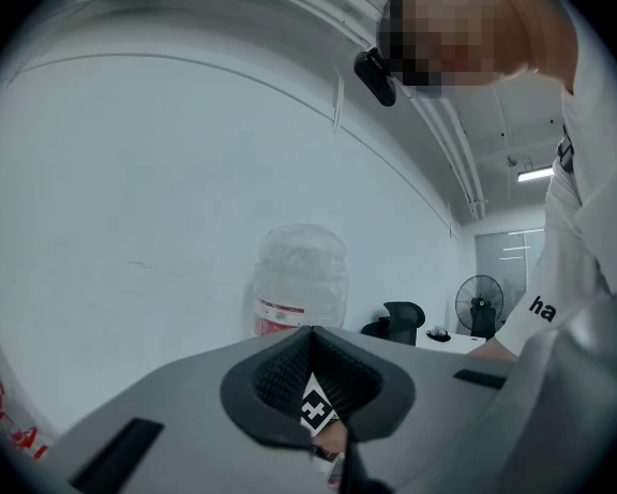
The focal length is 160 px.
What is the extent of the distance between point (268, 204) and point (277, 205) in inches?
1.49

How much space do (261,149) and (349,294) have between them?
0.745 meters

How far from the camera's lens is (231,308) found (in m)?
0.469

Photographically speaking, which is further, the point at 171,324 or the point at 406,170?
the point at 406,170

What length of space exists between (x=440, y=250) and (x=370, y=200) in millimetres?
1461

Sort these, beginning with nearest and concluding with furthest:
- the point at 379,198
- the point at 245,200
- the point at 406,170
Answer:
the point at 245,200, the point at 379,198, the point at 406,170

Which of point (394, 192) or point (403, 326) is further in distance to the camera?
point (394, 192)

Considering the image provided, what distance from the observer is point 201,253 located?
44.2 centimetres

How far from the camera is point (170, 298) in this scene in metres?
0.378

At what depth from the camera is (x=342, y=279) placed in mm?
387

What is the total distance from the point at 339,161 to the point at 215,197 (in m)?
0.637

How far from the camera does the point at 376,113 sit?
1.144 metres

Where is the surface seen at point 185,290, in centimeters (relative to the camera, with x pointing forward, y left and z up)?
(40.4, 36.4, -13.0)

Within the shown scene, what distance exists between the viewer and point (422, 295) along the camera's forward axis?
4.056ft

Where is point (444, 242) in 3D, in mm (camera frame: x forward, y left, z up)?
(1740, -1763, 60)

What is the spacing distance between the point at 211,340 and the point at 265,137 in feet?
2.535

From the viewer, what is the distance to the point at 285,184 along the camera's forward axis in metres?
0.617

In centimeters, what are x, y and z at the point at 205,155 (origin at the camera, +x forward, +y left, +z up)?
(46.1, 35.7, 31.6)

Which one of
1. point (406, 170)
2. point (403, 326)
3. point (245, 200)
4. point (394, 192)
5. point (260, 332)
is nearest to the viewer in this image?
point (260, 332)

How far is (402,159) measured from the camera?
1.262 meters

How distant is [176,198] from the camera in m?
0.410

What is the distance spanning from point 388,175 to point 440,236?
1.288m

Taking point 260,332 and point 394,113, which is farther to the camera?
point 394,113
